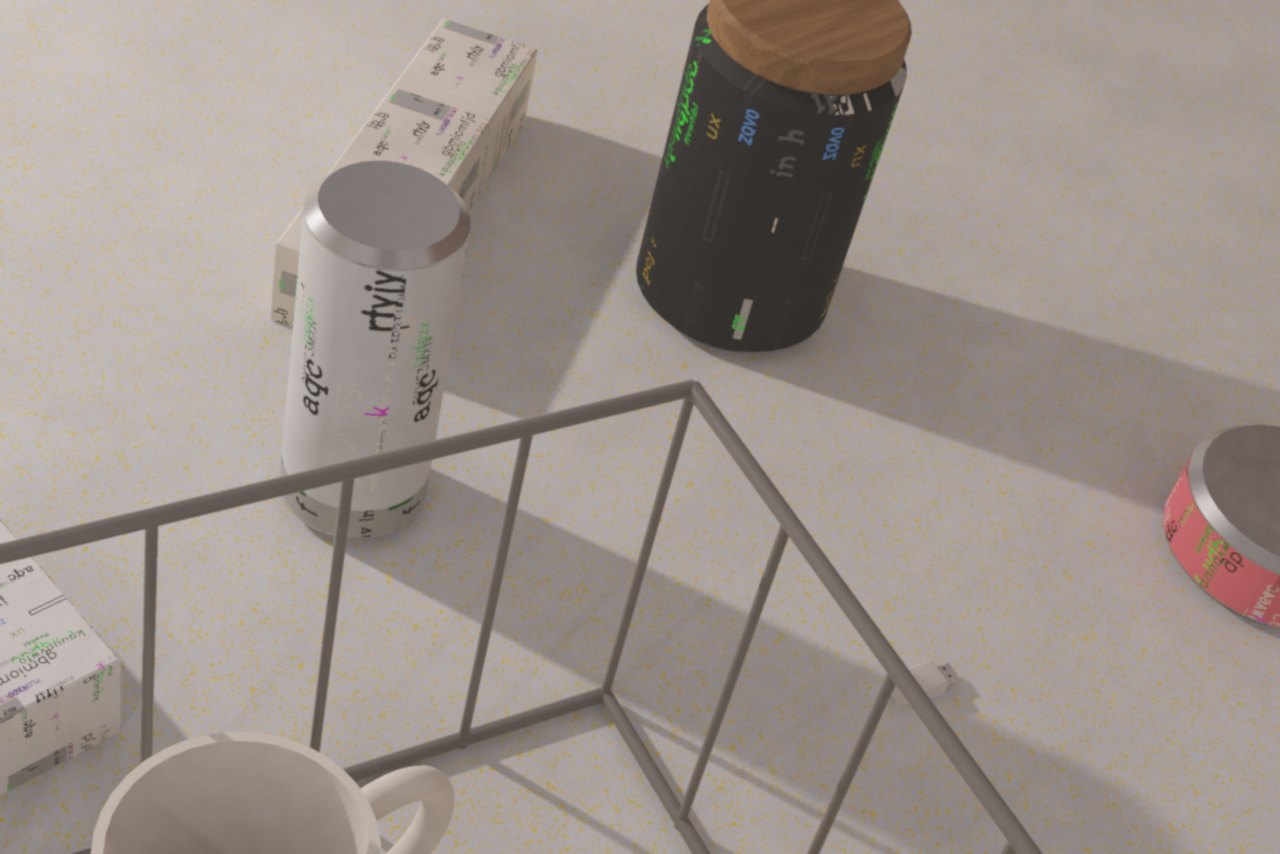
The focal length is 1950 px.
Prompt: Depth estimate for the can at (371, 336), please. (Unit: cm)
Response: about 62.2 cm

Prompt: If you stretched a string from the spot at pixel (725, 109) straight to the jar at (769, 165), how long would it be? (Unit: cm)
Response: about 2.7 cm

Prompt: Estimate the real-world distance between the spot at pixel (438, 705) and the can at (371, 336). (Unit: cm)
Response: about 12.6 cm

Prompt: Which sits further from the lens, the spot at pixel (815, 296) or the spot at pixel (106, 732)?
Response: the spot at pixel (815, 296)

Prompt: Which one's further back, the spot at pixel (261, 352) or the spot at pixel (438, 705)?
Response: the spot at pixel (261, 352)

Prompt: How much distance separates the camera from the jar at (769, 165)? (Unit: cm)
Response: about 73.3 cm

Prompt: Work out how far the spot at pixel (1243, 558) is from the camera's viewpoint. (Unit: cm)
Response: about 73.2 cm

